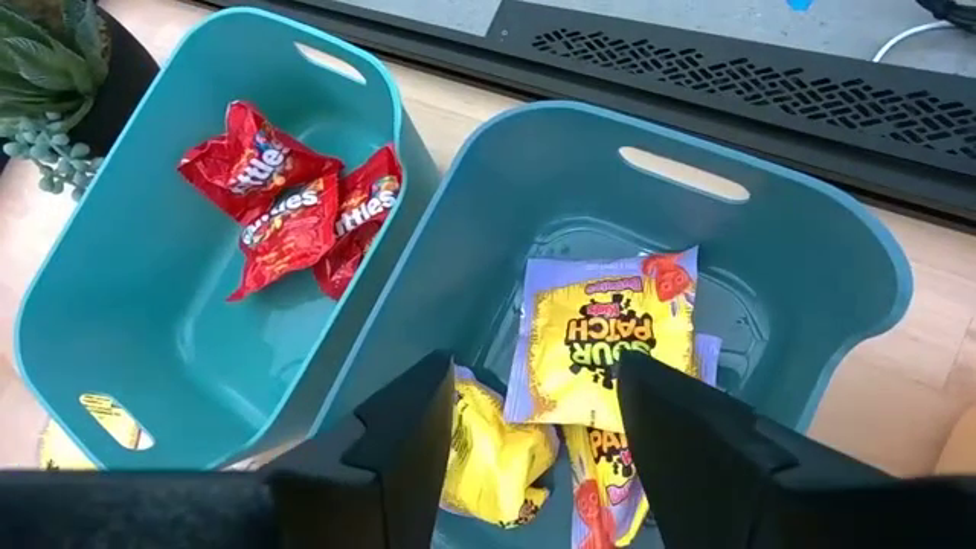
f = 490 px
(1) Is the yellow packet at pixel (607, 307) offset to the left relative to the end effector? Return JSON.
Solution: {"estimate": false}
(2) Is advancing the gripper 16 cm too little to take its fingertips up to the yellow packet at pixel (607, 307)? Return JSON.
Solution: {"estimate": false}
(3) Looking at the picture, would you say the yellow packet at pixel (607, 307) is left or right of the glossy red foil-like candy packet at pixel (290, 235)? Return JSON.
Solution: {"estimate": "right"}
